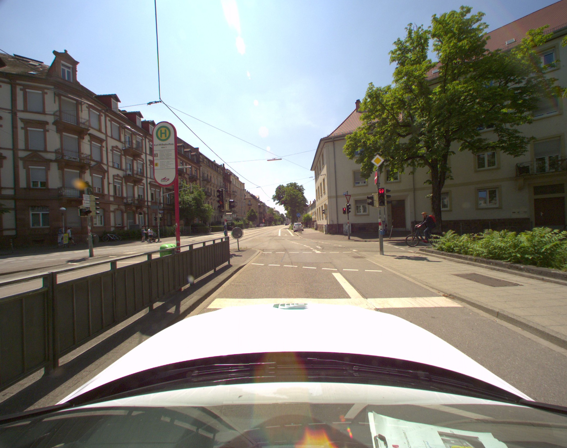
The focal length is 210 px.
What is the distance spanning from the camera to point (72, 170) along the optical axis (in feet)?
71.7

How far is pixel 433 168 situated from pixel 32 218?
3572 cm

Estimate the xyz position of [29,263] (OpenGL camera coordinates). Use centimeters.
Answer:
(-1233, -194, -1013)

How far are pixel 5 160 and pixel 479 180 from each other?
4140 centimetres

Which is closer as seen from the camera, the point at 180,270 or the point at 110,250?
the point at 180,270

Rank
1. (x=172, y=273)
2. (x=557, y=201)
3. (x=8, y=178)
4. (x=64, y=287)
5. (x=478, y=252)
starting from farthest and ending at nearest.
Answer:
(x=8, y=178) > (x=557, y=201) > (x=478, y=252) > (x=64, y=287) > (x=172, y=273)

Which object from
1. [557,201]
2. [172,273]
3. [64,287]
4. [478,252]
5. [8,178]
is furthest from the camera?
[8,178]

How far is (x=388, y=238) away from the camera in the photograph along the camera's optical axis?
16.7 metres

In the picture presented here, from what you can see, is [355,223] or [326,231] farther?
[326,231]

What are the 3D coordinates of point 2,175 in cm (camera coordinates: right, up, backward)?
(-2596, 426, -1932)

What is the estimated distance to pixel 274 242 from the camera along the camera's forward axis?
16.8 meters

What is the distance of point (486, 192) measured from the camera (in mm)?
17049

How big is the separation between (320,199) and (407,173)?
11.5m

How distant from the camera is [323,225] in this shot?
27.1 m

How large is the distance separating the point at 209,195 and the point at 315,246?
151 feet

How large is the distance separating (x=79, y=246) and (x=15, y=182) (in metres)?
8.35

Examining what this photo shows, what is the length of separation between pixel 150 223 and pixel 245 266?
3195 centimetres

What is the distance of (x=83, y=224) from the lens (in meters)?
22.4

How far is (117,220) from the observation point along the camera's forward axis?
1064 inches

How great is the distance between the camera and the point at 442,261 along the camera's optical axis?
7.46 meters

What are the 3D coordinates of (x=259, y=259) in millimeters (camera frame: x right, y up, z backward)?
(-1202, -1583, -9147)

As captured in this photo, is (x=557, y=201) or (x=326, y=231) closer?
(x=557, y=201)

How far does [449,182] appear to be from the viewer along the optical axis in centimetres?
1825
